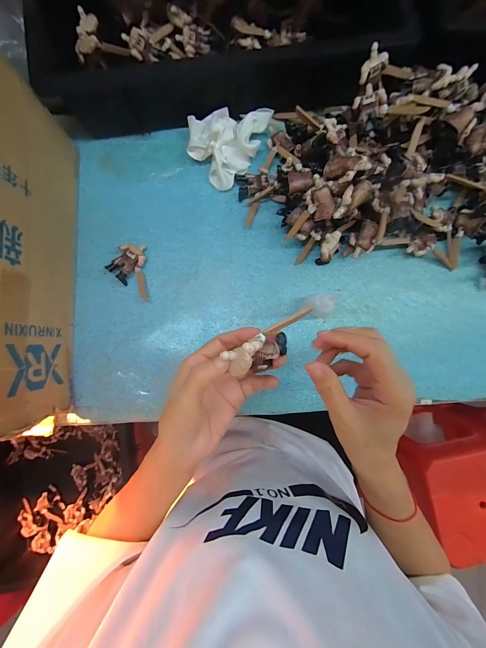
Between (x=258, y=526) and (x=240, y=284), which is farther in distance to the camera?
(x=240, y=284)

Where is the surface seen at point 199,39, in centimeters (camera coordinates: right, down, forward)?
(-6.0, -39.4, 36.0)

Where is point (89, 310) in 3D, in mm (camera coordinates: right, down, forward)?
(-214, -19, 362)

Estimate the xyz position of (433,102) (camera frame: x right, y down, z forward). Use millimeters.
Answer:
(222, -258, 303)

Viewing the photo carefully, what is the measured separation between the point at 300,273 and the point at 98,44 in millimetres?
403

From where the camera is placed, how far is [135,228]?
0.372 m

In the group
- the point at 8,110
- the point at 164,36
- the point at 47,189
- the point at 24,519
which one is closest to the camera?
the point at 8,110

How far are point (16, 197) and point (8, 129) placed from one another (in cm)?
6.2

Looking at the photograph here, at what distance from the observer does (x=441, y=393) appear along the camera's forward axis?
0.368m

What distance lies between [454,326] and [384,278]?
12.0cm

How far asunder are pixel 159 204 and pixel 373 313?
34.5cm

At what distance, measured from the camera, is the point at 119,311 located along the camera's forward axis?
36.3 cm

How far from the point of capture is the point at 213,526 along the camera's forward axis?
23.7 cm

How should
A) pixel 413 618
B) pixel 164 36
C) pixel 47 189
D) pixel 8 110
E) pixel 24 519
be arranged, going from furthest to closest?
pixel 24 519, pixel 164 36, pixel 47 189, pixel 8 110, pixel 413 618

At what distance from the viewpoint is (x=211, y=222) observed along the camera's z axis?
374 millimetres

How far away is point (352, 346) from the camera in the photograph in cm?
18.4

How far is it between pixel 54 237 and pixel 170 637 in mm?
392

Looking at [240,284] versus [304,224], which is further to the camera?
[240,284]

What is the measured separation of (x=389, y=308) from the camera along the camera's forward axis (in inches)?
14.66

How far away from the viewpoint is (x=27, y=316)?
0.275 m

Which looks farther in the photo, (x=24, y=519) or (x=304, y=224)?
(x=24, y=519)

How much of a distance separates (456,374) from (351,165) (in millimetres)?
321

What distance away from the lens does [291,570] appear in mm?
195
